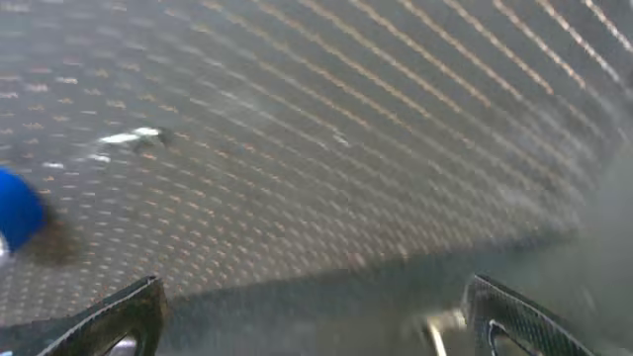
Measured against the claw, the blue tape roll at (23, 219) lies left.
In the pointing direction, the distance still to close between the jaws and the blue tape roll at (23, 219) is 6.2 inches.
